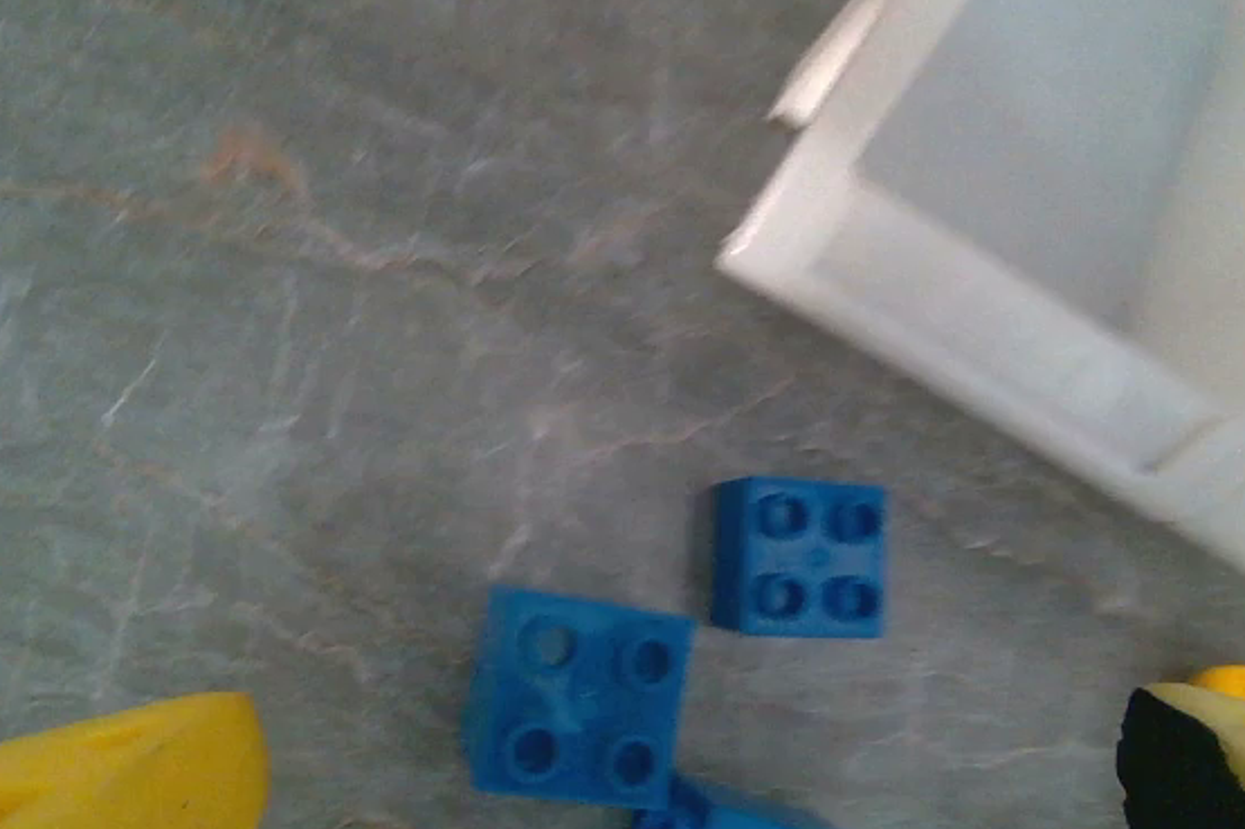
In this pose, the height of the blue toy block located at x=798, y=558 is 2.3 cm.
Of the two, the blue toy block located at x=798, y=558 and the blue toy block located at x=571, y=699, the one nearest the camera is the blue toy block located at x=571, y=699.
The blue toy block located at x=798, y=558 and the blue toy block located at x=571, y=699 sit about 5.8 cm from each other.
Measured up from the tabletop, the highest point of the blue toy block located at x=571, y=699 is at 4.3 cm.
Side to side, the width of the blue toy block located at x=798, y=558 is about 3.6 cm.
